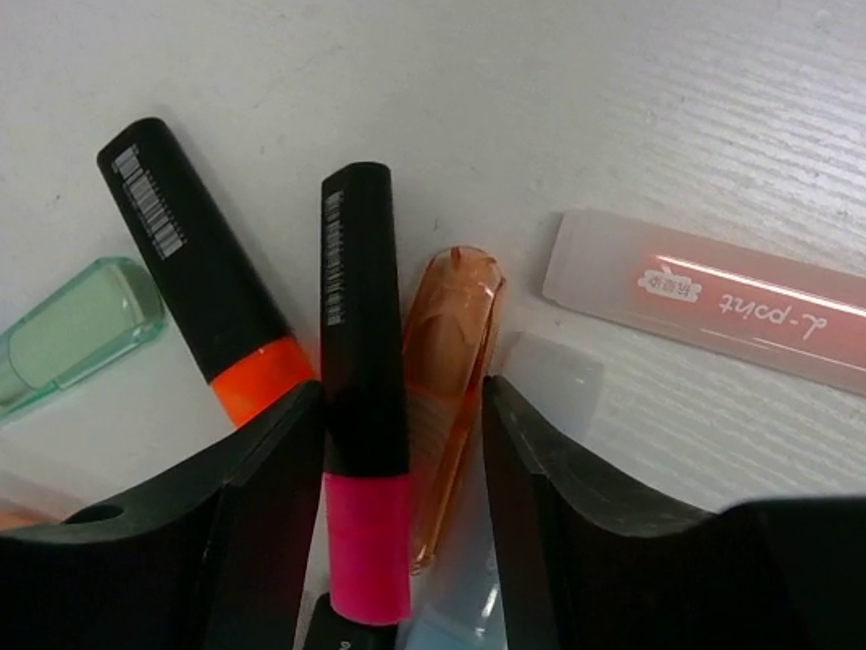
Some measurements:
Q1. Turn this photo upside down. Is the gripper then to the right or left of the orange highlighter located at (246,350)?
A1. Left.

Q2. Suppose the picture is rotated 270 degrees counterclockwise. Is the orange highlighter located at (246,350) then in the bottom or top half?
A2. Top.

